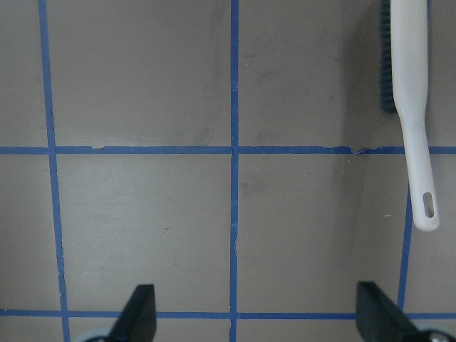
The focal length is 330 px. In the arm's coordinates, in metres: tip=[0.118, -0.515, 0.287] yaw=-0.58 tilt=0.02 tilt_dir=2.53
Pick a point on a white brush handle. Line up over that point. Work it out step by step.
White brush handle: at (409, 13)
Spot straight below the gripper: (243, 194)
Error right in the picture ≈ 0.182 m
Error up in the picture ≈ 0.209 m
Picture right, in the arm's axes = (cos(yaw), sin(yaw)) = (cos(-0.58), sin(-0.58)) = (0.836, -0.548)
Picture up, in the arm's axes = (-sin(yaw), cos(yaw)) = (0.548, 0.836)
Move = error right * picture right + error up * picture up = 0.182 * (0.836, -0.548) + 0.209 * (0.548, 0.836) = (0.267, 0.075) m
Target = tip + move = (0.118, -0.515) + (0.267, 0.075) = (0.385, -0.440) m
Distance to move = sqrt(0.267^2 + 0.075^2) = 0.277 m
Lined up before moving (within 0.02 m)? 0.277 >= 0.02, so no
